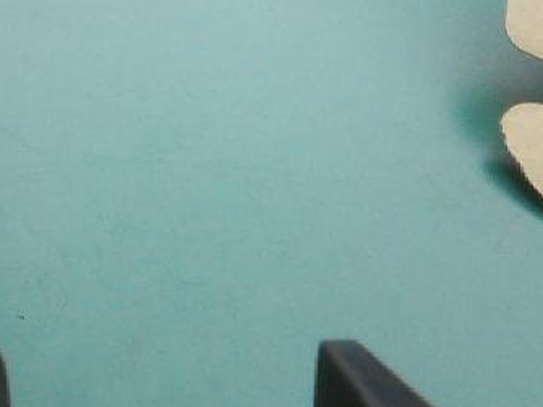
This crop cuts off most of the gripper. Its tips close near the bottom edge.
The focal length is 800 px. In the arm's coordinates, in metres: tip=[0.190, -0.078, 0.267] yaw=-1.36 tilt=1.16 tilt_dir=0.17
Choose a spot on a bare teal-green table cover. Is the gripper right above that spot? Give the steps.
Bare teal-green table cover: pixel (145, 146)
Spot straight below the gripper: below the image
Gap right in the image ≈ 0.012 m
Gap up in the image ≈ 0.282 m
Image right, in the arm's axes = (cos(yaw), sin(yaw)) = (cos(-1.36), sin(-1.36)) = (0.209, -0.978)
Image up, in the arm's axes = (-sin(yaw), cos(yaw)) = (0.978, 0.209)
Move = gap right × image right + gap up × image up = 0.012 × (0.209, -0.978) + 0.282 × (0.978, 0.209) = (0.278, 0.047) m
Target = tip + move = (0.190, -0.078) + (0.278, 0.047) = (0.468, -0.031) m
Distance to move = √(0.278² + 0.047²) = 0.282 m
Lined up (within 0.02 m)? 0.282 ≥ 0.02, so no
